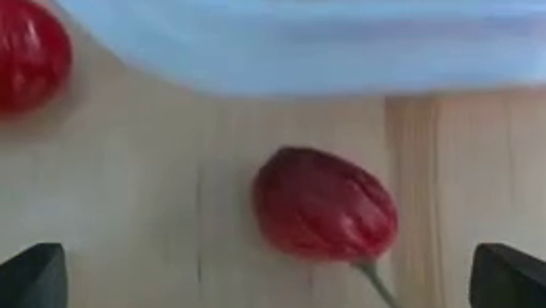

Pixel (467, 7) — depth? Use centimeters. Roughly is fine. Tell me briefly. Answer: Somewhere near 6 centimetres.
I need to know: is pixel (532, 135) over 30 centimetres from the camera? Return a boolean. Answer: false
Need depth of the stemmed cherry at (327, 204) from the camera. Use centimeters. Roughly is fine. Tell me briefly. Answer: Estimated at 11 centimetres.
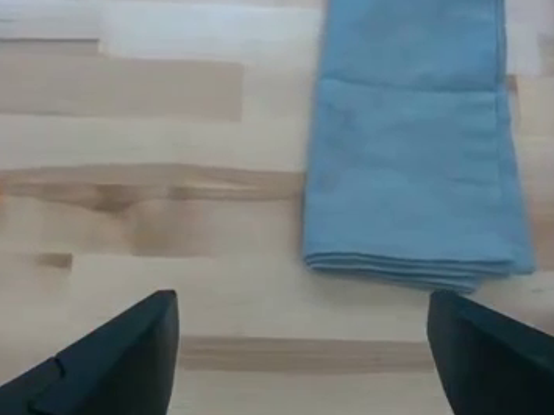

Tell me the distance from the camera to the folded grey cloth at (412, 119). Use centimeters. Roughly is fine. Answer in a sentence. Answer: That's 32 centimetres.
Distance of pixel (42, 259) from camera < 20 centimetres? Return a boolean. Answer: false
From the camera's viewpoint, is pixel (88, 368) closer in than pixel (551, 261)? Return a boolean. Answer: true
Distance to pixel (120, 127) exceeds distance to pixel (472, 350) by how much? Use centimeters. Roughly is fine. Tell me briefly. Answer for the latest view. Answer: Roughly 23 centimetres.
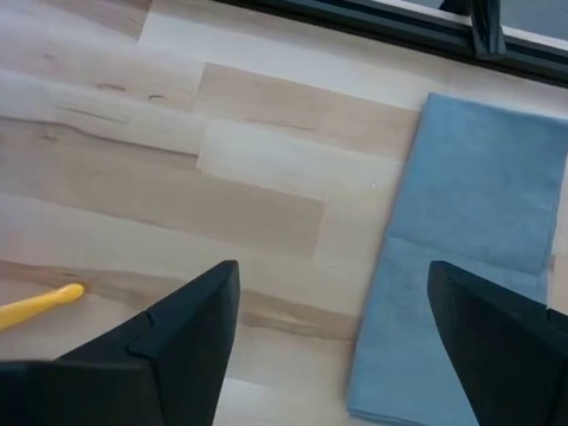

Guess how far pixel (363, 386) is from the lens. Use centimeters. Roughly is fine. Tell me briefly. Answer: Looks like 25 centimetres.
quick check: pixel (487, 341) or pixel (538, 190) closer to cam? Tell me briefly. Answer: Closer: pixel (487, 341)
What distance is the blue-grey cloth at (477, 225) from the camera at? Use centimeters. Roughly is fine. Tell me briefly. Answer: Roughly 27 centimetres from the viewpoint.
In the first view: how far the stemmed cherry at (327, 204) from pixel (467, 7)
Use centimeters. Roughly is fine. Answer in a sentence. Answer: That's roughly 5 centimetres.
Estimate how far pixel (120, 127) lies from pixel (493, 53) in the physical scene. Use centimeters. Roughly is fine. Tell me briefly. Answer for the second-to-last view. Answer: About 24 centimetres apart.
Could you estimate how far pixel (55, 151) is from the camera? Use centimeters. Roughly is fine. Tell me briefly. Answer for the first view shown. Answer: Roughly 12 centimetres from the viewpoint.
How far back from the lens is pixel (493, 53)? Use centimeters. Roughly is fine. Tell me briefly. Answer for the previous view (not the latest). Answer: 33 centimetres, roughly.
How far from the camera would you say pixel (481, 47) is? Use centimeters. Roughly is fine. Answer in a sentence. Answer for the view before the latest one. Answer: I'd say 33 centimetres.
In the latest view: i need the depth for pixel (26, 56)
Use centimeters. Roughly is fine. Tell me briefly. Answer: 30 centimetres or so.
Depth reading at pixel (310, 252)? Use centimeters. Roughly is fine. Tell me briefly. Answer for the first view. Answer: Estimated at 11 centimetres.
